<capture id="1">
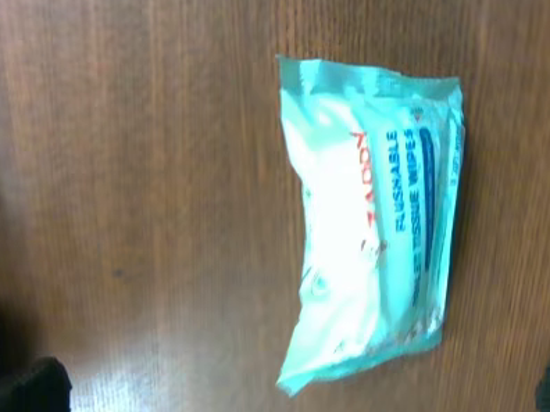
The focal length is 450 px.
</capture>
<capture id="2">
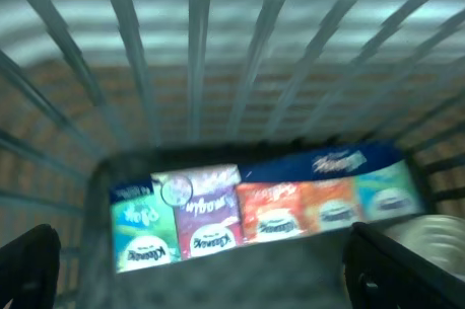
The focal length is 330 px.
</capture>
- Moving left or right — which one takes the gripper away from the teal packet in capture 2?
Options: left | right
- right
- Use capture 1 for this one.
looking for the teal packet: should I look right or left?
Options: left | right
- right
